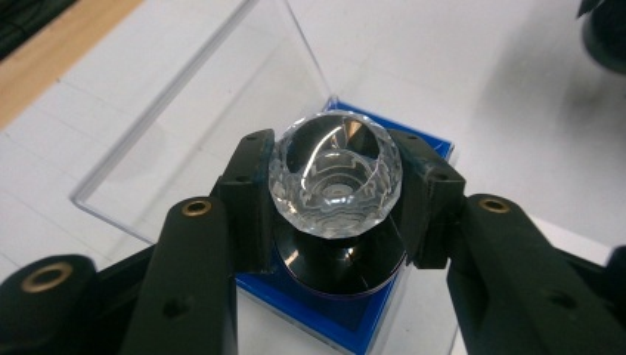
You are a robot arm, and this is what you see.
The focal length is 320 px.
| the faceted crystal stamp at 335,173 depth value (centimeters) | 10.3 |
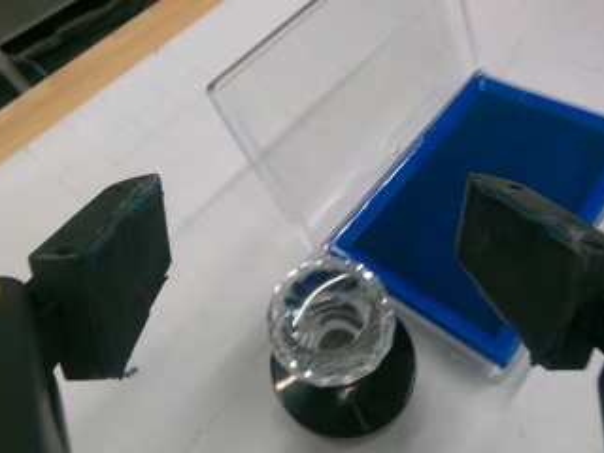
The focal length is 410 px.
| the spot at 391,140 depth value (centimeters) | 22.8 |
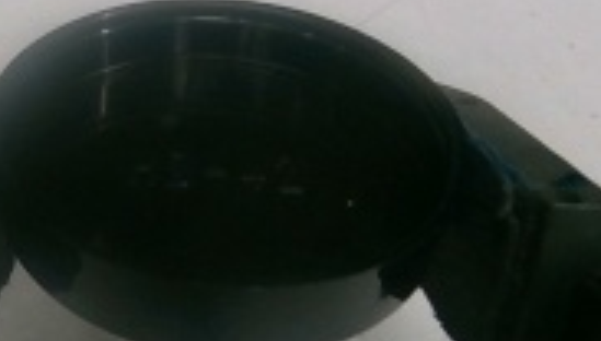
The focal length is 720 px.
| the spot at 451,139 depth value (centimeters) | 9.7 |
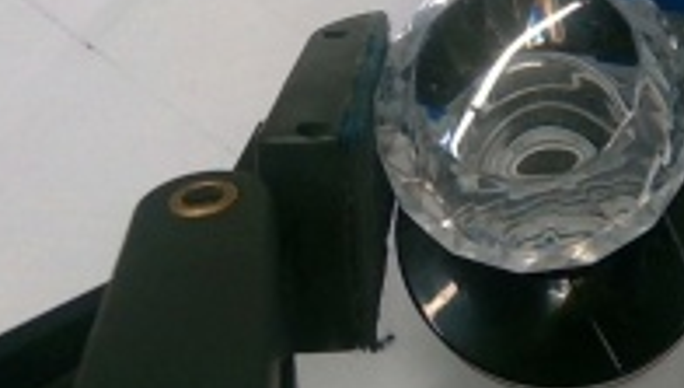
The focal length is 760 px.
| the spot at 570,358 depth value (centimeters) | 12.8 |
